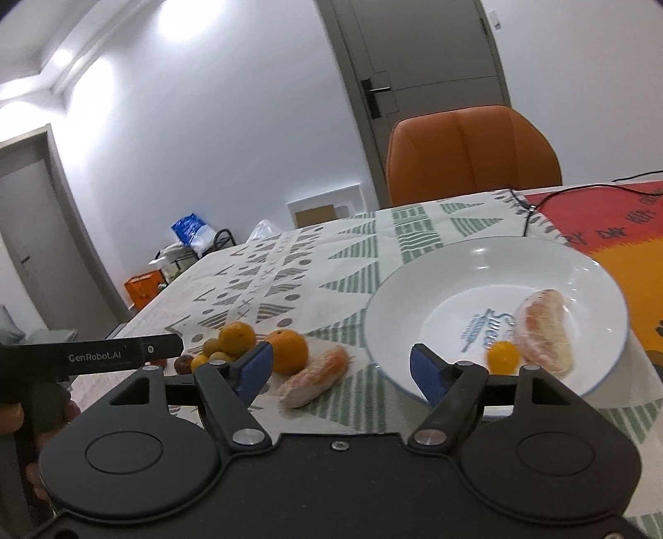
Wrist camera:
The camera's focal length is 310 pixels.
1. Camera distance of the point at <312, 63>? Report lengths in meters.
1.429
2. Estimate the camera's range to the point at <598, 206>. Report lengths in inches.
14.1
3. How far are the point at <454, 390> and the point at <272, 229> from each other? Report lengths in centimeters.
179.6
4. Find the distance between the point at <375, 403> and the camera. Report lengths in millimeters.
205
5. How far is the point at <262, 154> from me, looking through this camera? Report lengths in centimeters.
173.5
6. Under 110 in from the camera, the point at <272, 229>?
Yes.
